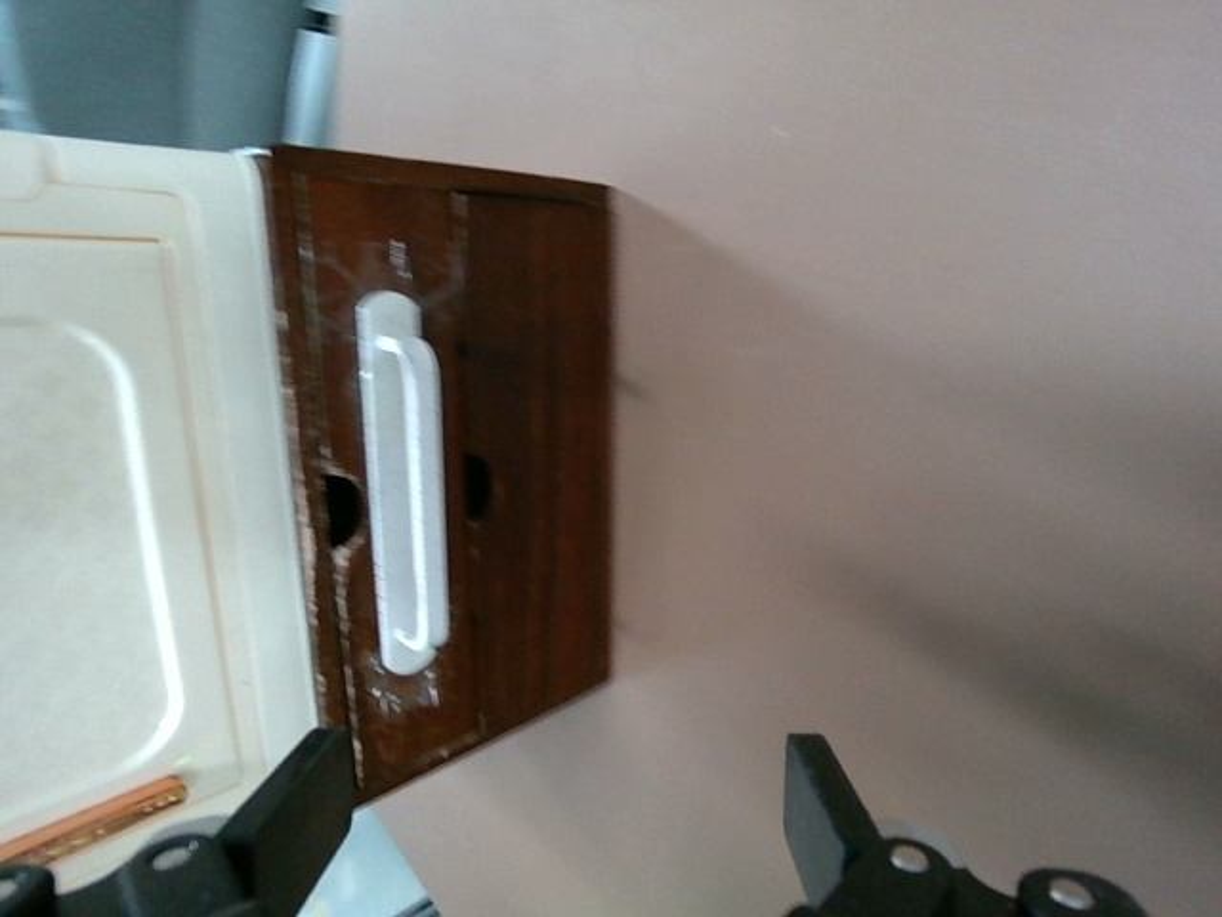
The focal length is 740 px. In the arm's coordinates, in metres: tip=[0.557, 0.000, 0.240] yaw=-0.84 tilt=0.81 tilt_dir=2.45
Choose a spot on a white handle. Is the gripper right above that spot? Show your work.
White handle: at (401, 377)
Spot straight below the gripper: (984, 482)
Gap right in the picture ≈ -0.228 m
Gap up in the picture ≈ 0.041 m
Picture right, in the arm's axes = (cos(yaw), sin(yaw)) = (cos(-0.84), sin(-0.84)) = (0.667, -0.745)
Picture up, in the arm's axes = (-sin(yaw), cos(yaw)) = (0.745, 0.667)
Move = gap right · picture right + gap up · picture up = -0.228 · (0.667, -0.745) + 0.041 · (0.745, 0.667) = (-0.122, 0.197) m
Goal = tip + move = (0.557, 0.000) + (-0.122, 0.197) = (0.435, 0.197) m
Distance to move = √((-0.122)² + 0.197²) = 0.232 m
Lined up (within 0.02 m)? 0.232 ≥ 0.02, so no
